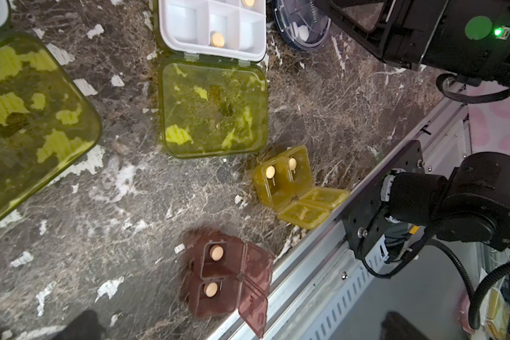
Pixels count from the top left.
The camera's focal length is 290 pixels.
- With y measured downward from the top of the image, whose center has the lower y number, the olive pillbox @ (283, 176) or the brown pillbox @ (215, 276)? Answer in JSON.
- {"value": "the olive pillbox"}
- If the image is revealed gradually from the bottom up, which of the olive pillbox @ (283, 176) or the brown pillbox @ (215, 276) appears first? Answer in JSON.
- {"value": "the brown pillbox"}
